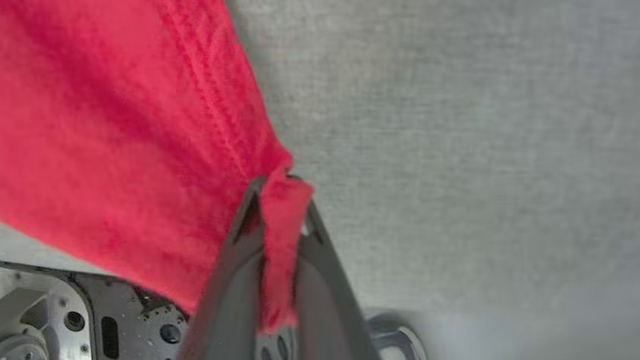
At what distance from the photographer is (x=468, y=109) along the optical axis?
12.1 cm

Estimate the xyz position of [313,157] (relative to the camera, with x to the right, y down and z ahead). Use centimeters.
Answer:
(-0.3, -0.8, 13.4)

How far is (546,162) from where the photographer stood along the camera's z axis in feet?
0.41

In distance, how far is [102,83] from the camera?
4.89 inches

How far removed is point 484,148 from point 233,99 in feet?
0.27

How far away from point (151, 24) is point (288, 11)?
4.5cm

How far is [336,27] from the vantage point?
0.12m

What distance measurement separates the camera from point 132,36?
0.11m

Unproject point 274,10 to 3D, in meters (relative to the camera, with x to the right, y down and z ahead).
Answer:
(-0.014, -0.054, 0.117)

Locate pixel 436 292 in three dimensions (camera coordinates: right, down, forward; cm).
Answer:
(4.3, 4.2, 14.7)

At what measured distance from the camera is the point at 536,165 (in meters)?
0.13

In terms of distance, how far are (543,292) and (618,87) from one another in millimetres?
75

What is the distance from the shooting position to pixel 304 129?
0.427ft

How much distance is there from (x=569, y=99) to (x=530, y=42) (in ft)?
0.07

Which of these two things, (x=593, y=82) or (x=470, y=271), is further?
(x=470, y=271)

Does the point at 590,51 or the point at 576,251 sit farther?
the point at 576,251

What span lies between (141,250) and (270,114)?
73 millimetres

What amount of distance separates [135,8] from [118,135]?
0.148 feet

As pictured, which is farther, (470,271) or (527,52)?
(470,271)

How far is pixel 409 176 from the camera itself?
130mm

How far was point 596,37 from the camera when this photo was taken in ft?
0.38
